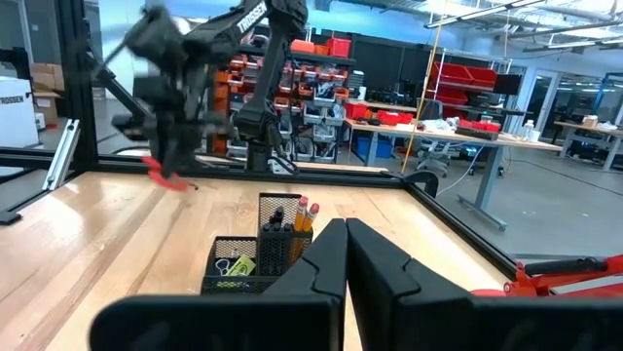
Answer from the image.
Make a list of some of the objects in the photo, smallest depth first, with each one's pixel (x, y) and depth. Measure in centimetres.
black mesh desk organizer: [273, 253]; 30.2 cm
orange pencil: [301, 212]; 30.6 cm
yellow sticky note: [243, 266]; 36.2 cm
scissors: [223, 265]; 36.5 cm
red plastic bin: [337, 47]; 207.9 cm
white box: [18, 122]; 229.3 cm
red plastic bin: [387, 118]; 235.2 cm
red plastic bin: [353, 110]; 235.9 cm
red plastic bin: [406, 118]; 240.7 cm
clear plastic bottle: [529, 127]; 254.5 cm
cardboard box: [45, 101]; 305.6 cm
cardboard box: [46, 76]; 316.7 cm
office chair: [431, 154]; 366.7 cm
red plastic bin: [451, 72]; 372.0 cm
red plastic bin: [483, 77]; 375.3 cm
red plastic bin: [447, 96]; 377.1 cm
cardboard box: [588, 121]; 420.0 cm

